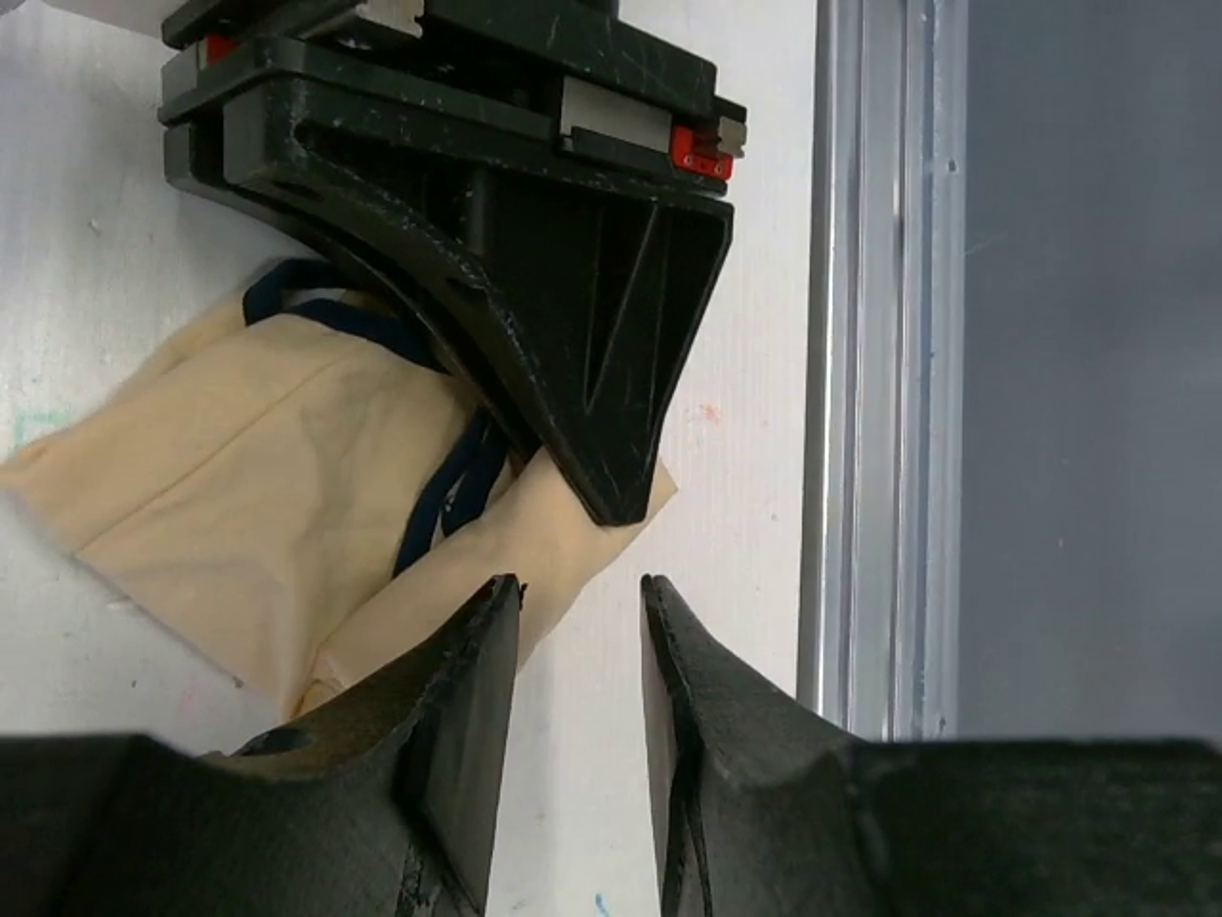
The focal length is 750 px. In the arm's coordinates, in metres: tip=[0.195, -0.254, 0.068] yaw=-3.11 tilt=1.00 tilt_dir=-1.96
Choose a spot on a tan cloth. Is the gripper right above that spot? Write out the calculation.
Tan cloth: pixel (243, 486)
Spot straight below the gripper: (522, 574)
Error right in the image ≈ -0.057 m
Error up in the image ≈ 0.020 m
Image right, in the arm's axes = (cos(yaw), sin(yaw)) = (cos(-3.11), sin(-3.11)) = (-1.000, -0.032)
Image up, in the arm's axes = (-sin(yaw), cos(yaw)) = (0.032, -1.000)
Move = error right × image right + error up × image up = -0.057 × (-1.000, -0.032) + 0.020 × (0.032, -1.000) = (0.058, -0.018) m
Goal = tip + move = (0.195, -0.254) + (0.058, -0.018) = (0.253, -0.272) m
Distance to move = √(0.058² + (-0.018)²) = 0.061 m
Lined up (within 0.02 m)? 0.061 ≥ 0.02, so no
